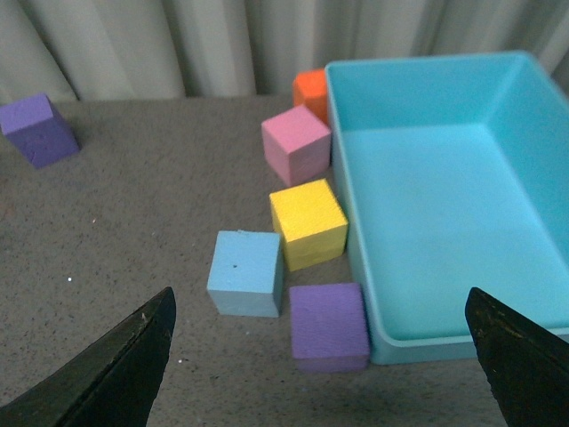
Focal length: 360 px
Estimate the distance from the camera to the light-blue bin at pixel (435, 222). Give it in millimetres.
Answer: 394
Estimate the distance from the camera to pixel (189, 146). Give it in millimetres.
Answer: 484
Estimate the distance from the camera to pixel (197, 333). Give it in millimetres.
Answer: 338
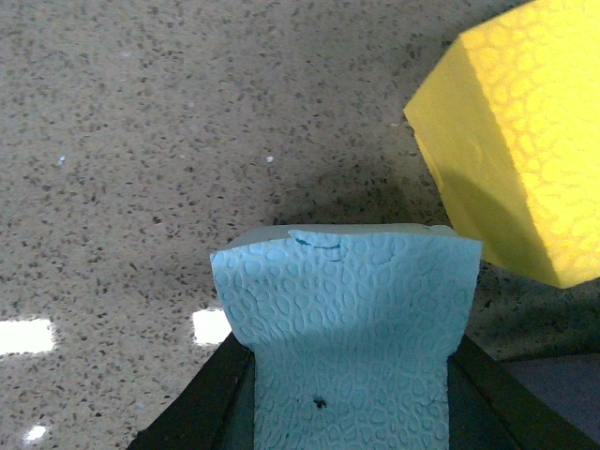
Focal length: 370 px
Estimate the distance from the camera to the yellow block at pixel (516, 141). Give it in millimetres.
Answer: 74
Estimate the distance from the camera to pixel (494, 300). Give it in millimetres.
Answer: 135
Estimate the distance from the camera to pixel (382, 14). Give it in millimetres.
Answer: 133
